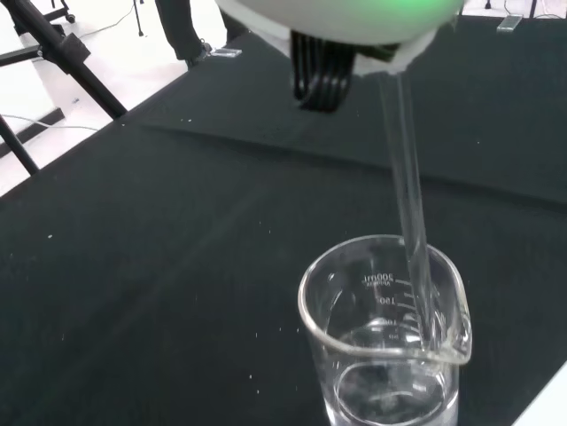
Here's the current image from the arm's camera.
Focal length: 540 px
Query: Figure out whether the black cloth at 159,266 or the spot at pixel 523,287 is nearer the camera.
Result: The spot at pixel 523,287 is closer.
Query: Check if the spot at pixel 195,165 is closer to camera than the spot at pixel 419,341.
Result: No
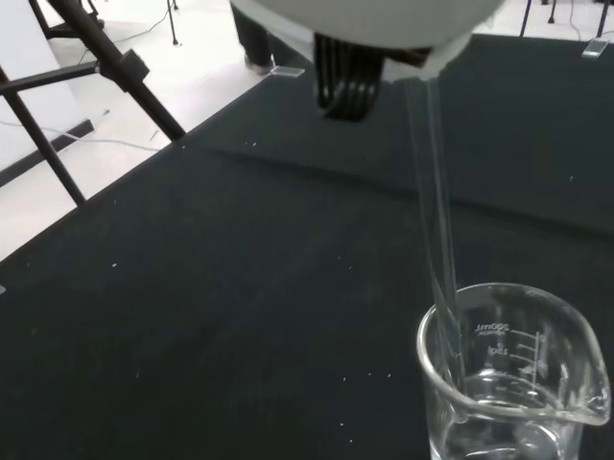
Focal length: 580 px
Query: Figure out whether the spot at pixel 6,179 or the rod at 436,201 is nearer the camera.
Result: The rod at 436,201 is closer.
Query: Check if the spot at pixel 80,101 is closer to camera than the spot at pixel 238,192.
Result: No
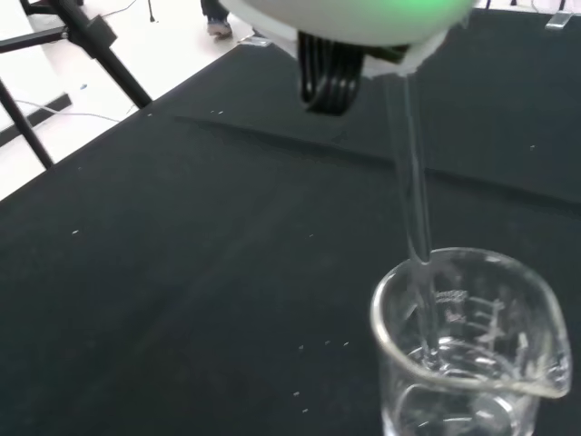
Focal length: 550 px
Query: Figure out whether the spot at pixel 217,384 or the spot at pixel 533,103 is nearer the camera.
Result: The spot at pixel 217,384 is closer.
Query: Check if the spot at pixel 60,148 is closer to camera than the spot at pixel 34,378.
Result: No
